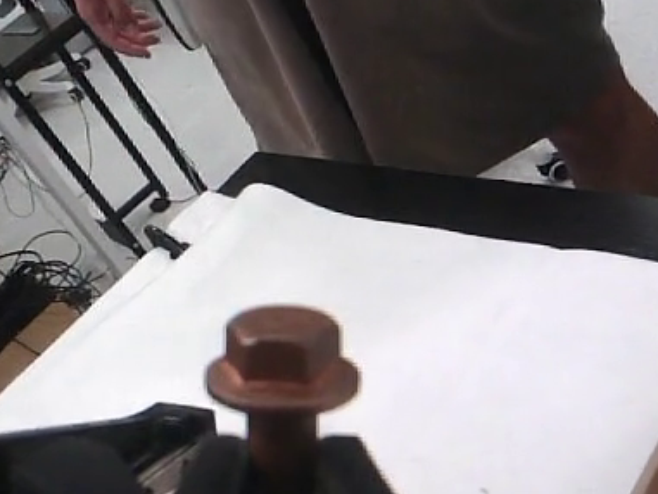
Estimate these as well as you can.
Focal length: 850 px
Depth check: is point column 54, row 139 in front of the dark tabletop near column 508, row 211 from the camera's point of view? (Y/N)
N.
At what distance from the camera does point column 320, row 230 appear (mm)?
Roughly 714 millimetres.
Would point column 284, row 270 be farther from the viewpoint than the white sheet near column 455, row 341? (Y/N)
Y.
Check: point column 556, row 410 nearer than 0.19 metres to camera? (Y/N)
N.
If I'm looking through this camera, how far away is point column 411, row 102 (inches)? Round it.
Roughly 32 inches.
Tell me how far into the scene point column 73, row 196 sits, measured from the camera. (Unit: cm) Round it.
Roughly 201 centimetres.
